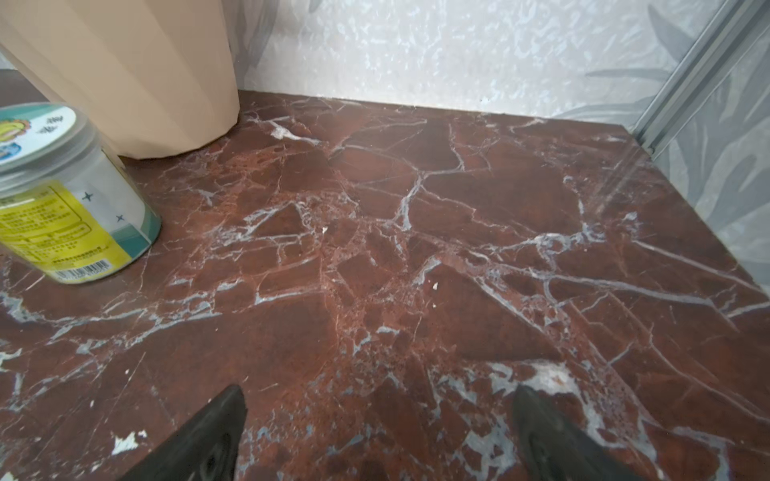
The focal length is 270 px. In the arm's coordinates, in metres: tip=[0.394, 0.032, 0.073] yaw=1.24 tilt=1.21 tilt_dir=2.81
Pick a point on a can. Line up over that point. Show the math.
Can: at (78, 221)
Spot straight below the gripper: (376, 434)
Gap right in the picture ≈ -0.190 m
Gap up in the picture ≈ 0.095 m
Picture right, in the arm's axes = (cos(yaw), sin(yaw)) = (cos(1.24), sin(1.24)) = (0.325, 0.946)
Picture up, in the arm's axes = (-sin(yaw), cos(yaw)) = (-0.946, 0.325)
Move = gap right · picture right + gap up · picture up = -0.190 · (0.325, 0.946) + 0.095 · (-0.946, 0.325) = (-0.152, -0.149) m
Target = tip + move = (0.394, 0.032) + (-0.152, -0.149) = (0.242, -0.117) m
Length of the move = √((-0.152)² + (-0.149)²) = 0.213 m
Lined up before the move (within 0.02 m)? 0.213 ≥ 0.02, so no
